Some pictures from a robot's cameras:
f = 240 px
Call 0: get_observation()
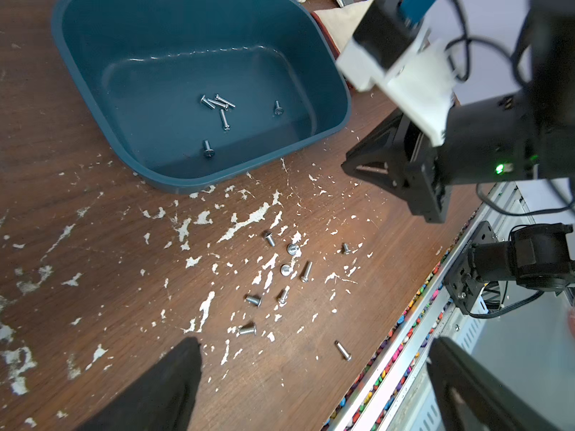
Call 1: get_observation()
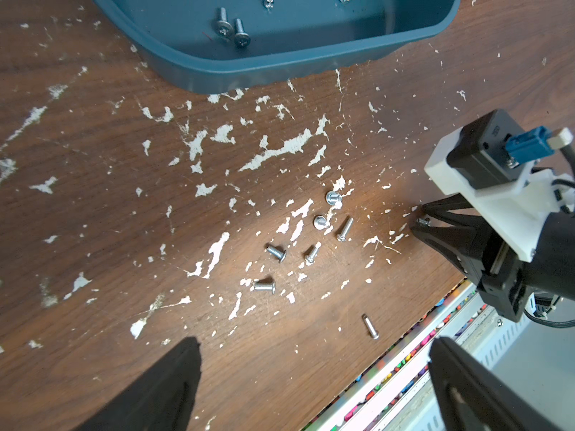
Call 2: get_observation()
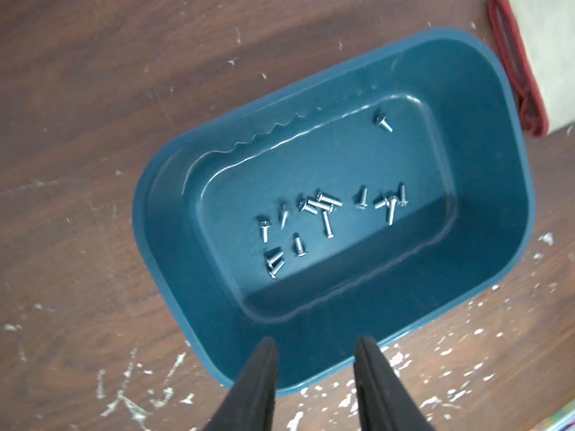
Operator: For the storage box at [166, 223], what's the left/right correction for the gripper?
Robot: 9.7 cm left.
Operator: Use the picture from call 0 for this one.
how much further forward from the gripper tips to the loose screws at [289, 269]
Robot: About 15.5 cm.
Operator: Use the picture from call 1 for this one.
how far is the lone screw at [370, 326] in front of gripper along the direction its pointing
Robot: About 10.5 cm.
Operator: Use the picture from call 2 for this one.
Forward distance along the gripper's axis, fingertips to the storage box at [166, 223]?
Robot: About 7.8 cm.
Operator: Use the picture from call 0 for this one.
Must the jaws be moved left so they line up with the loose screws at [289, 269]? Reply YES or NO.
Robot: YES.
